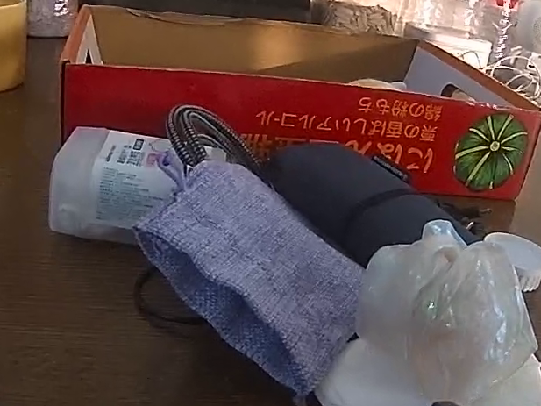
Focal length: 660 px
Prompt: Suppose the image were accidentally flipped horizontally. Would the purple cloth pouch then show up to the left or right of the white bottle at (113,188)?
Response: Left.

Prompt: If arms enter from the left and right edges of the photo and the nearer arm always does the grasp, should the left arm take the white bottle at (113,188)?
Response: Yes.

